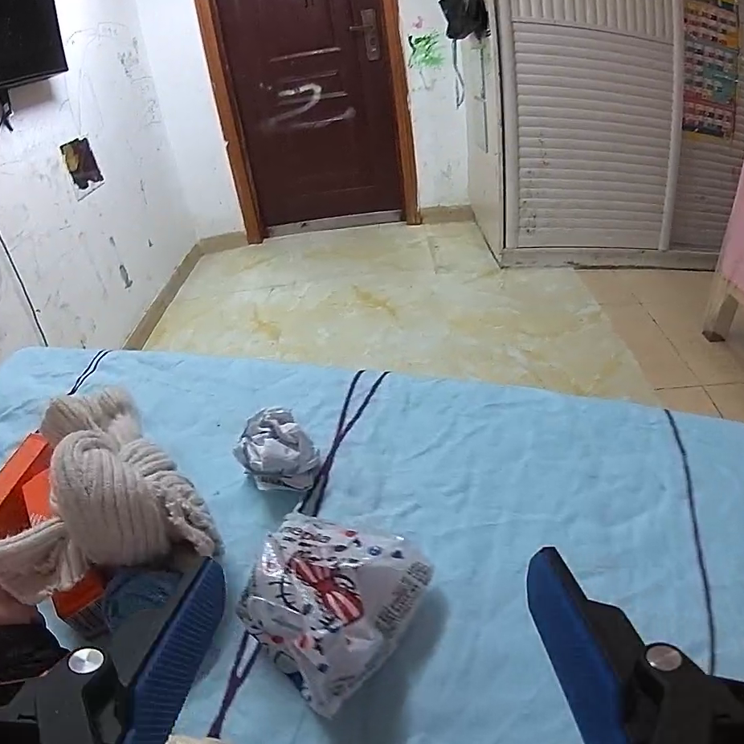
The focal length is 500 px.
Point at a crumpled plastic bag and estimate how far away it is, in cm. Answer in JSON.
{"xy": [332, 602], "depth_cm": 14.2}
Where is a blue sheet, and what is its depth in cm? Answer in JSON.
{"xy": [570, 467], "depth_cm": 20.5}
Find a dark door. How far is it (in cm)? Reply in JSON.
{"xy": [300, 49], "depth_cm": 174.8}
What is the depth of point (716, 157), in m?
1.485
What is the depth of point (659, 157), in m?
1.509
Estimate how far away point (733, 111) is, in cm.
131.5
